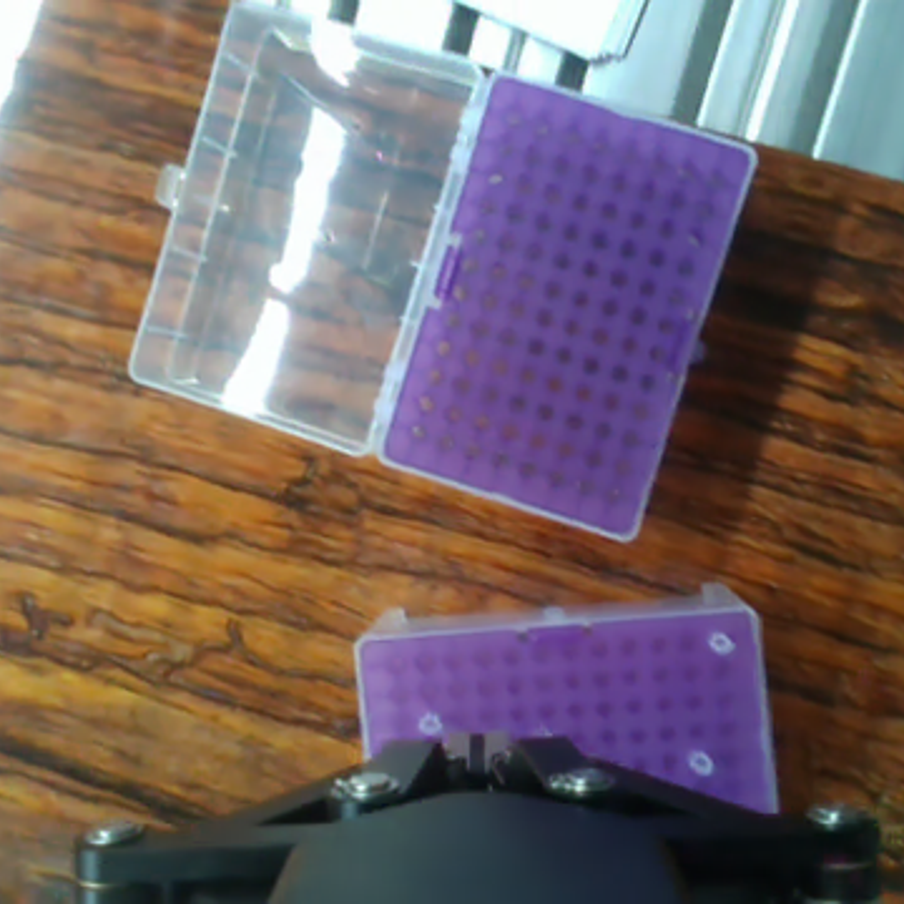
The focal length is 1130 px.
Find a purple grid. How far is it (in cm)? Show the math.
Location: (596, 214)
Edges: (508, 498), (625, 118)
Apparent size = sqrt((625 - 508)^2 + (498 - 118)^2) = 398 px
True size ≈ 11.8 cm
Distance from the camera = focal length * true size / apparent size = 1130 * 11.8 / 398 = 33.5 cm
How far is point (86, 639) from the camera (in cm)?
39.7
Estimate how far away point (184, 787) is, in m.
0.398
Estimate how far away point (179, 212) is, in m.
0.374
